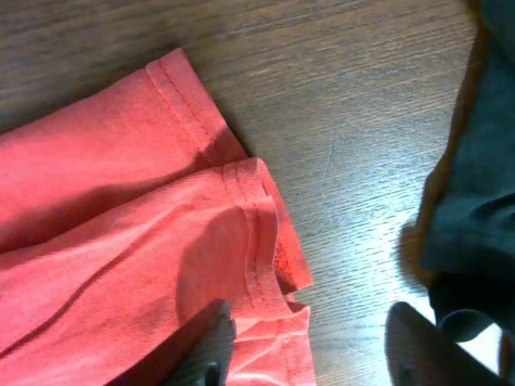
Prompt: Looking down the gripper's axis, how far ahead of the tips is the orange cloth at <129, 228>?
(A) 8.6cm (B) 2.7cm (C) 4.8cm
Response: C

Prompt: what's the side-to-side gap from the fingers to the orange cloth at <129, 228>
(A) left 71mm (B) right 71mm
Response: A

